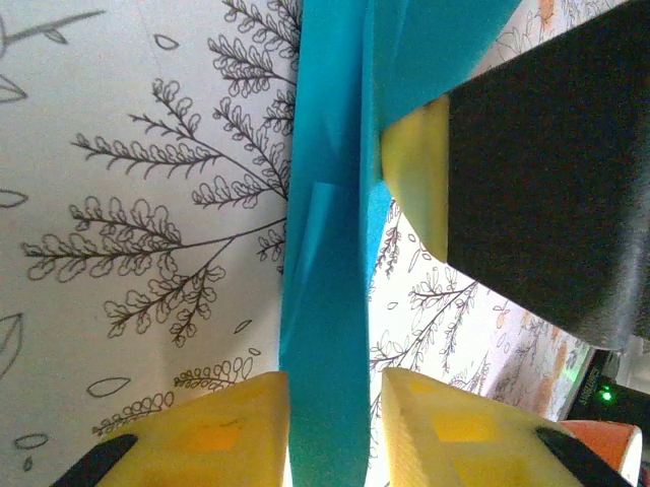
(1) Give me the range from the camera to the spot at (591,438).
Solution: Approx. 209 mm
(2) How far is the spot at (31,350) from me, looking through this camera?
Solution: Approx. 64 mm
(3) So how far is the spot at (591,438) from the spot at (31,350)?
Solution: Approx. 253 mm
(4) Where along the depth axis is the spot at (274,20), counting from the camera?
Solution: Approx. 87 mm
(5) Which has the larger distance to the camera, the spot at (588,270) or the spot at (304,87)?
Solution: The spot at (304,87)
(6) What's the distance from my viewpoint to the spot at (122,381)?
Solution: Approx. 75 mm
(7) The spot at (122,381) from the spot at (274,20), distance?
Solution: Approx. 82 mm
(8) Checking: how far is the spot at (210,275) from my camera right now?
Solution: Approx. 85 mm
